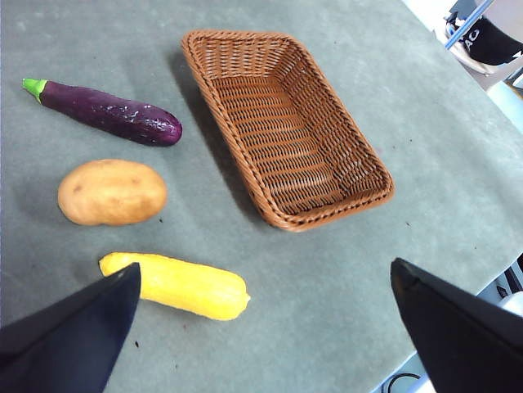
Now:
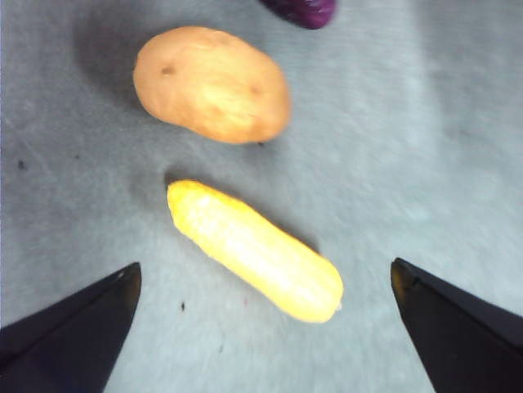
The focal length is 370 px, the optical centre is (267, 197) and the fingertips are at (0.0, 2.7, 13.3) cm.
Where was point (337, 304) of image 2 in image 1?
[246, 296]
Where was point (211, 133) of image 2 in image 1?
[117, 217]
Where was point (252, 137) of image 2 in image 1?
[146, 211]
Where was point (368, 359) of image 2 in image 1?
[298, 339]
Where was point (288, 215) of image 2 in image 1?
[197, 258]
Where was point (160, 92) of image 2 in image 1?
[76, 202]
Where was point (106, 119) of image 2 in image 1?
[47, 237]
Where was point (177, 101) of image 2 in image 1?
[88, 204]
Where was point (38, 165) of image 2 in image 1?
[8, 279]
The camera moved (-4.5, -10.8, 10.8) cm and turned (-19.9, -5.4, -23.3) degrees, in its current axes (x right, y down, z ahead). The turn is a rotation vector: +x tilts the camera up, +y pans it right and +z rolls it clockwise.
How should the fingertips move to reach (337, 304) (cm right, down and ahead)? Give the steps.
Same point in image 1: (246, 296)
Lens distortion: small
With the camera's turn undone = (246, 296) rotated by (19.9, 5.4, 23.3) degrees = (270, 160)
Shift in y = 160 - 304 = -144 px
Pixels from centre = 160 - 197 = -37 px
Depth = (focal length × move down - pixels from centre × move ahead) / shift = (370 × (-10.8) - (-37) × 10.8) / (-144) = (-3996 - (-399.6)) / (-144) = -3596.4 / (-144) = 25.0 cm
Right of the camera = (x - centre x) × depth / focal length = (337 - 267) × 25.0 / 370 = 4.7 cm
Down from the camera = (y - centre y) × depth / focal length = (304 - 197) × 25.0 / 370 = 7.2 cm
From the fingertips = (right, down, depth) - fingertips = (4.7, 7.2, 25.0) - (0.0, 2.7, 13.3) = (4.7, 4.5, 11.7) cm
Would closing now pinch that exact spot? no
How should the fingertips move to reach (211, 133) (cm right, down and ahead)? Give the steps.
Same point in image 1: (117, 217)
Lens distortion: small
With the camera's turn undone = (117, 217) rotated by (19.9, 5.4, 23.3) degrees = (178, 32)
Shift in y = 32 - 133 = -101 px
Pixels from centre = 32 - 197 = -165 px
Depth = (focal length × move down - pixels from centre × move ahead) / shift = (370 × (-10.8) - (-165) × 10.8) / (-101) = (-3996 - (-1782)) / (-101) = -2214 / (-101) = 21.9 cm
Right of the camera = (x - centre x) × depth / focal length = (211 - 267) × 21.9 / 370 = -3.3 cm
Down from the camera = (y - centre y) × depth / focal length = (133 - 197) × 21.9 / 370 = -3.8 cm
From the fingertips = (right, down, depth) - fingertips = (-3.3, -3.8, 21.9) - (0.0, 2.7, 13.3) = (-3.3, -6.5, 8.6) cm
Would closing now pinch that exact spot? no
